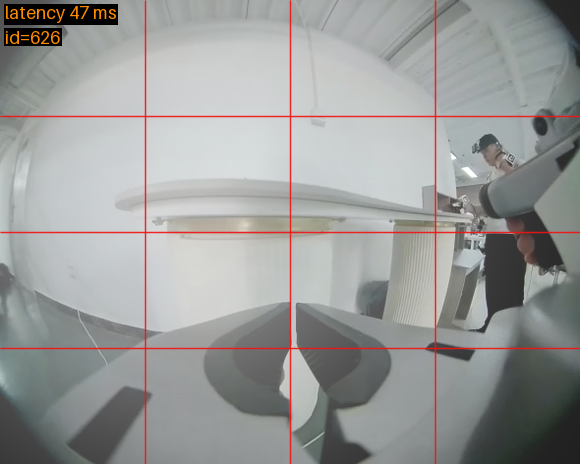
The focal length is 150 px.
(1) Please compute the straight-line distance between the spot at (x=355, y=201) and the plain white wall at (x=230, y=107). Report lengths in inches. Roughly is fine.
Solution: Measured in 3D, the distance from the spot at (x=355, y=201) to the plain white wall at (x=230, y=107) is 35 in.
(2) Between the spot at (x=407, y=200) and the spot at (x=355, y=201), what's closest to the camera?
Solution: Of the spot at (x=407, y=200) and the spot at (x=355, y=201), the shallower in depth is the spot at (x=355, y=201).
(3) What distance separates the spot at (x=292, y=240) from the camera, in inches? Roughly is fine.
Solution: Looking through the camera, the spot at (x=292, y=240) is about 8 in away.
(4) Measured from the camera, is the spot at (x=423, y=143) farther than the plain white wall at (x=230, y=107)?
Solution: Yes.
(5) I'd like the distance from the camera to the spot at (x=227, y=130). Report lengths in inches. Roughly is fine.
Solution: The distance from the camera to the spot at (x=227, y=130) is 26 in.
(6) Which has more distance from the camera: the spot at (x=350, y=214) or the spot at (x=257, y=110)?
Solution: As for the spot at (x=257, y=110) and the spot at (x=350, y=214), the farther away is the spot at (x=257, y=110).
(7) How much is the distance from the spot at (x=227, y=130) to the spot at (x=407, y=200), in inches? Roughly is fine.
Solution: The distance separating the spot at (x=227, y=130) and the spot at (x=407, y=200) is roughly 51 in.
